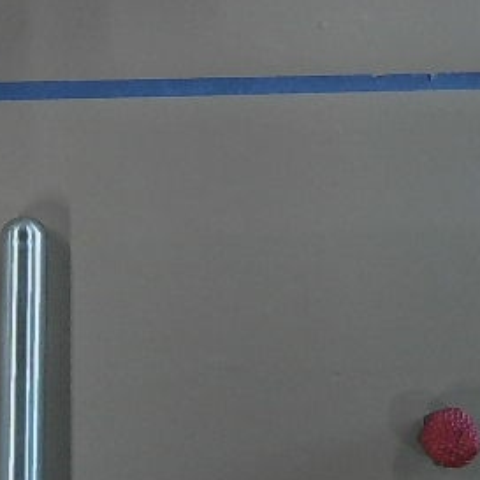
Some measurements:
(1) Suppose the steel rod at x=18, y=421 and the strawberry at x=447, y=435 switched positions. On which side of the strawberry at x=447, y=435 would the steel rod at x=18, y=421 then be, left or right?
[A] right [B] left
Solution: A
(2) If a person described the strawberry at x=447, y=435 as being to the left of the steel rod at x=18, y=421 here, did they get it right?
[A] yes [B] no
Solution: B
